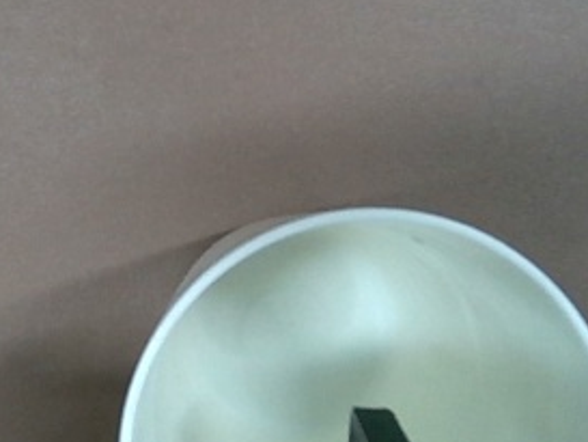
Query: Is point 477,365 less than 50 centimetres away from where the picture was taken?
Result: Yep
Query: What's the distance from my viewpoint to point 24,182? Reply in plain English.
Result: I'd estimate 20.1 centimetres.
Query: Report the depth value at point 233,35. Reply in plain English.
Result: It's 20.6 centimetres away.
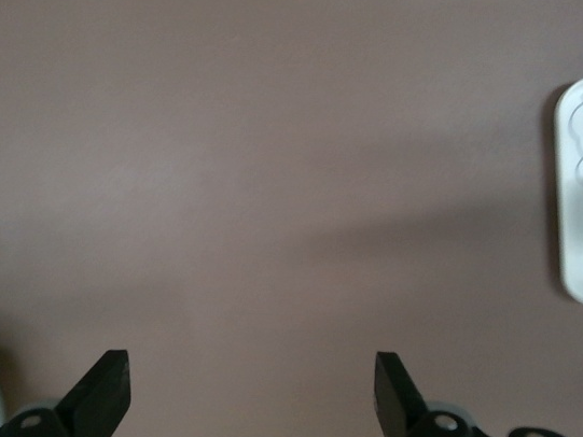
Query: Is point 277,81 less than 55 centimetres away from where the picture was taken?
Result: Yep
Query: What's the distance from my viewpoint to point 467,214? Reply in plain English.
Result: I'd estimate 42.4 centimetres.
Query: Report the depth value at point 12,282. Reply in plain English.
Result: It's 43.2 centimetres away.
